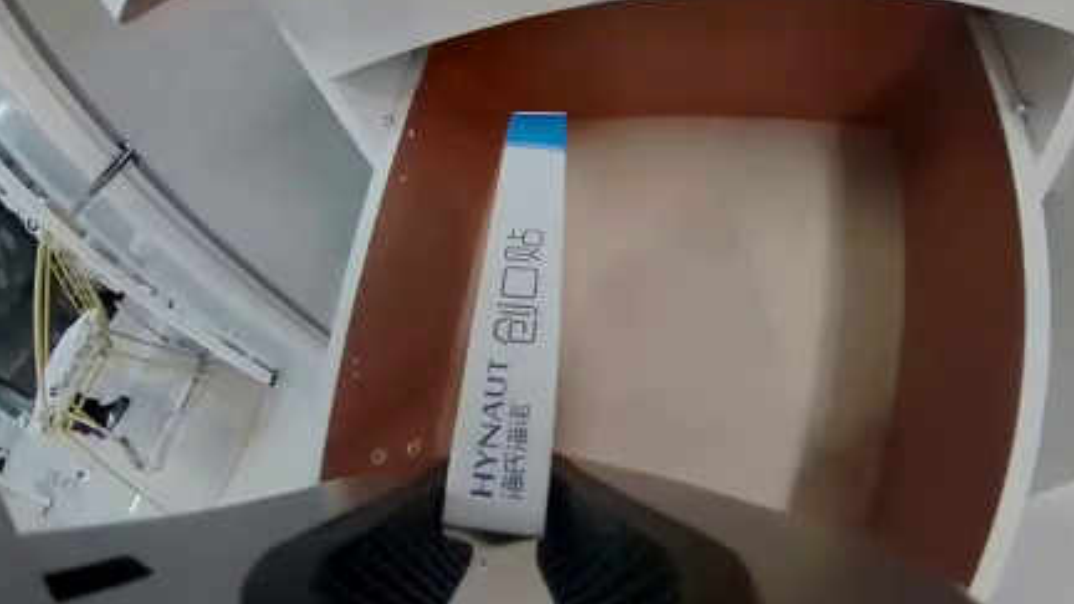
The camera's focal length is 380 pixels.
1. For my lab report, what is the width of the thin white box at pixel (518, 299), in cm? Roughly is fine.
roughly 2 cm
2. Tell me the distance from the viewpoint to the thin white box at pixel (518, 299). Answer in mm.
It's roughly 103 mm from the lens.
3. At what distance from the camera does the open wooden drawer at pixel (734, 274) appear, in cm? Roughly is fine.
Close to 19 cm.
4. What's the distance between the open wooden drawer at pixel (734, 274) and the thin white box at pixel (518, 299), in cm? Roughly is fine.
About 15 cm.
